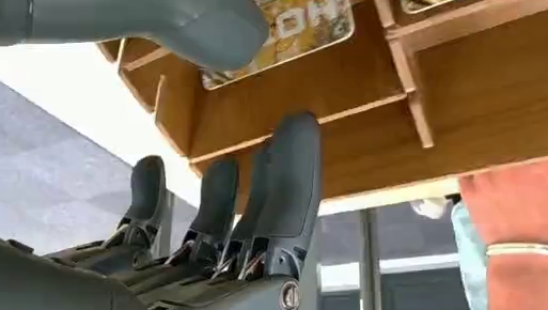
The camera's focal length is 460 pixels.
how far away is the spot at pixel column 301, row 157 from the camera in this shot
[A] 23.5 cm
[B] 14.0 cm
[B]
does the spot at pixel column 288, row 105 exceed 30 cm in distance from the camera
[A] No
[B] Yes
[A]
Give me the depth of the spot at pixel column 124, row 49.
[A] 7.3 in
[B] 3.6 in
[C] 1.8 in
[A]
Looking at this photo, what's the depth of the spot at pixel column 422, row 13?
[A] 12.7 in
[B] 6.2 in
[B]
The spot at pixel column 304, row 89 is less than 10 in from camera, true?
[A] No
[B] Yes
[B]
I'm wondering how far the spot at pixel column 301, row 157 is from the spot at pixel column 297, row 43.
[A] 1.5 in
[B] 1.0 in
[A]
